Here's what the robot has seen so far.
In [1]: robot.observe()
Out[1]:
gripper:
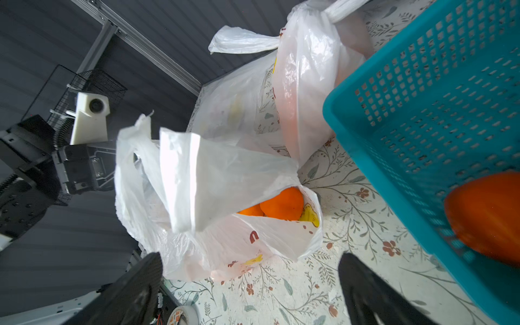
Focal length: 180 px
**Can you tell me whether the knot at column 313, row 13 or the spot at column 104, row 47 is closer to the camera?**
the knot at column 313, row 13

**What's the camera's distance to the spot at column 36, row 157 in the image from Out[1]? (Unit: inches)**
~10.6 inches

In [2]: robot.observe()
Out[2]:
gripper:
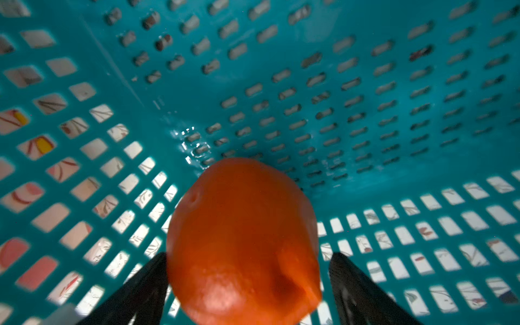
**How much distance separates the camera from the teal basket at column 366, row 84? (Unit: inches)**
~3.7 inches

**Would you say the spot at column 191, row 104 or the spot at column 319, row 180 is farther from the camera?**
the spot at column 319, row 180

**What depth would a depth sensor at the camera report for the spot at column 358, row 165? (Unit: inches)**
~4.7 inches

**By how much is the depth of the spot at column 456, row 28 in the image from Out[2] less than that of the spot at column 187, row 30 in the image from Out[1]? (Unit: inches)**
22.1 inches

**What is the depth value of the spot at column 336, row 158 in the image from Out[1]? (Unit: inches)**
~13.0 inches

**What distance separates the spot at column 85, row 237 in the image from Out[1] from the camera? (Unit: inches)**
~24.6 inches

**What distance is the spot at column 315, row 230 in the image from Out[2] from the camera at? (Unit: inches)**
~3.3 inches

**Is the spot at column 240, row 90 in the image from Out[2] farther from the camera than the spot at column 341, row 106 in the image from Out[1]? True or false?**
false

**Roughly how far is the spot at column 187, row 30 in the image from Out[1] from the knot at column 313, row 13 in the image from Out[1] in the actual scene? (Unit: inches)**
~21.7 inches

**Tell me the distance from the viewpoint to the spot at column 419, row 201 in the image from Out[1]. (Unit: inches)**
~7.9 inches

